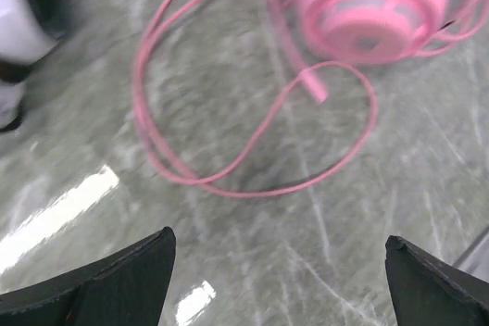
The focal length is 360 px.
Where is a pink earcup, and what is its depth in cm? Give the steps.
Pixel: (370, 11)
Endpoints: (299, 19), (443, 19)
Size in pixels = 443 − 299 = 144 px
Actual size ≈ 9.2 cm
Distance = focal length × actual size / size in pixels = 360 × 9.2 / 144 = 23.0 cm
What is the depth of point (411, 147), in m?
0.379
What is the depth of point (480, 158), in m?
0.413
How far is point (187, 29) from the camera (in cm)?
30.0
